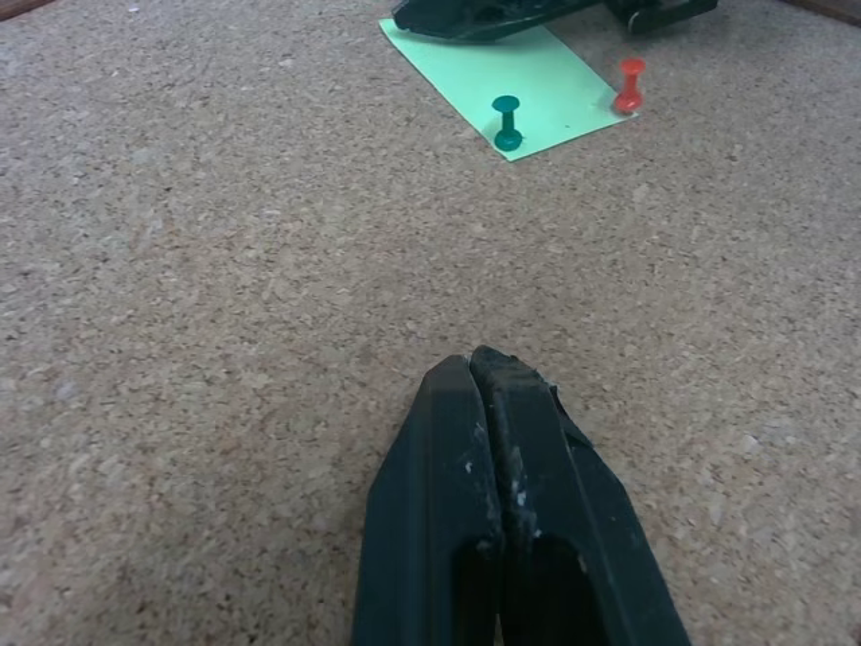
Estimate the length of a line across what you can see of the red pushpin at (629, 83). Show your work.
Actual span ≈ 1.4 cm
Endpoints: (627, 114), (631, 60)
Apparent span = √((631 − 627)² + (114 − 60)²) = 54 px
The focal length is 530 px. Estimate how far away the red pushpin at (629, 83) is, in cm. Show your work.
Depth = focal length × actual span ÷ apparent span = 530 × 1.4 ÷ 54 = 13.7 cm
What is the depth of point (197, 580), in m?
0.083
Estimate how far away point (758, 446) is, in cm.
10.2
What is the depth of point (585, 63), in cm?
17.1
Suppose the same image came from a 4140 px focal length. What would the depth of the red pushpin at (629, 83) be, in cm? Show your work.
Depth = focal length × actual span ÷ apparent span = 4140 × 1.4 ÷ 54 = 107.3 cm
